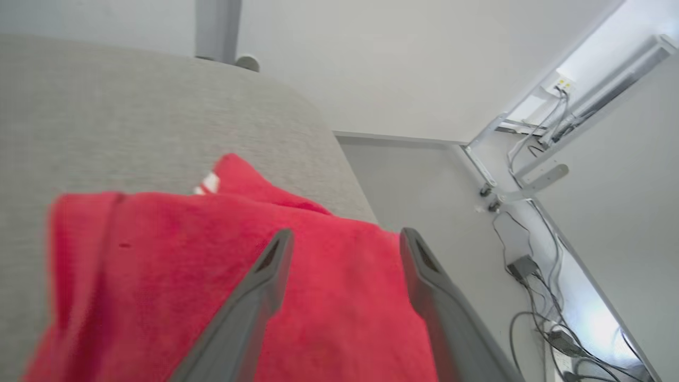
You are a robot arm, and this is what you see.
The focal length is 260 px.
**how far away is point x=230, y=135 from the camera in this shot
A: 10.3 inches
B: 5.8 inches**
A

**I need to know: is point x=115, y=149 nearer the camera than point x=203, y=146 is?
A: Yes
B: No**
A

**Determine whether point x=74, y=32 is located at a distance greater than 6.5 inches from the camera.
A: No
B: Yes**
B

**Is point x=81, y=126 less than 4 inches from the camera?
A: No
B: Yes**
A

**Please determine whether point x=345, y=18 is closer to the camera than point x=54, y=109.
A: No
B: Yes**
A

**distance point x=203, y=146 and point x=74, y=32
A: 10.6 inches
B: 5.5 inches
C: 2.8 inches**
A

